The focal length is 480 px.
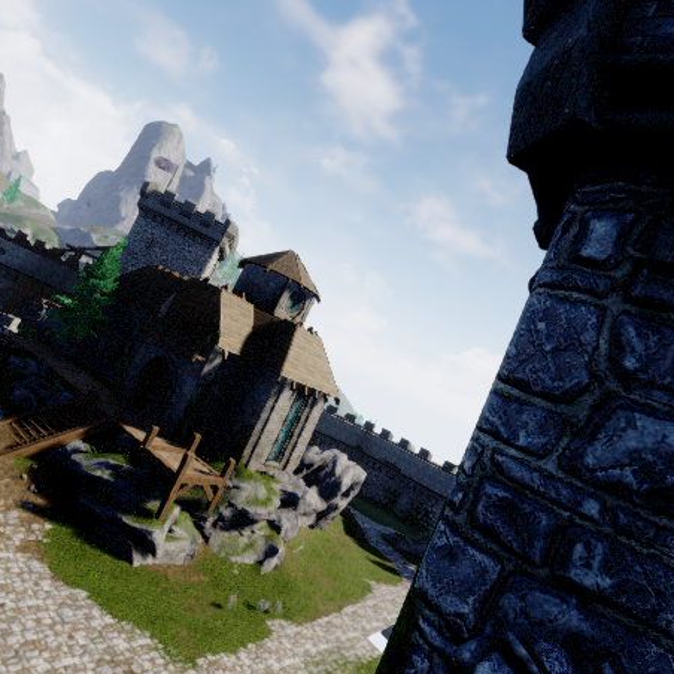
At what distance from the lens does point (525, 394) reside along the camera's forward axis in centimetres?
353

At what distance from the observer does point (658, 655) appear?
2803mm

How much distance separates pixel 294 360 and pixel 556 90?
86.1 ft

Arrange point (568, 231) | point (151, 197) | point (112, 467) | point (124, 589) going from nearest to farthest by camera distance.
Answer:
point (568, 231) → point (124, 589) → point (112, 467) → point (151, 197)

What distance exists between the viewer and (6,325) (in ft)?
134

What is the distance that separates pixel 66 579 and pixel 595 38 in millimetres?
22250

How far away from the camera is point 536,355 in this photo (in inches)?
141

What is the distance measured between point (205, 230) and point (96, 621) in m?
45.2

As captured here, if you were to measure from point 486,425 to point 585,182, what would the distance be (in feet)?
6.91

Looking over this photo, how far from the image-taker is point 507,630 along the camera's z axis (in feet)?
10.4

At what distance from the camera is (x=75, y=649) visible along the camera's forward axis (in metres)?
15.4

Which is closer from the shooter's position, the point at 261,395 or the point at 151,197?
the point at 261,395

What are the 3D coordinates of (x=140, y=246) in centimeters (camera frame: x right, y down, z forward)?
(-2296, -1066, 5447)

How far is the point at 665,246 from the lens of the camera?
318 centimetres

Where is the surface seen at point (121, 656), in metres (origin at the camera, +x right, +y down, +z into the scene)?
(-7.04, 10.33, 15.98)

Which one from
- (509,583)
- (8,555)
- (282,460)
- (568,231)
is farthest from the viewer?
(282,460)

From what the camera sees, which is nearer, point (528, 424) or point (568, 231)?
point (528, 424)

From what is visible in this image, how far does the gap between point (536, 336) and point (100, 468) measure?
2325 cm

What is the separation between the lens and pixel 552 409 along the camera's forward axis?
3402mm

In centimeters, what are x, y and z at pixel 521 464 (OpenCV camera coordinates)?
(127, 87, 340)

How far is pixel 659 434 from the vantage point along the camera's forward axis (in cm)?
307

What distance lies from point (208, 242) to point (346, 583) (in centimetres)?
4032

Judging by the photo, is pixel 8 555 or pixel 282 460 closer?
pixel 8 555
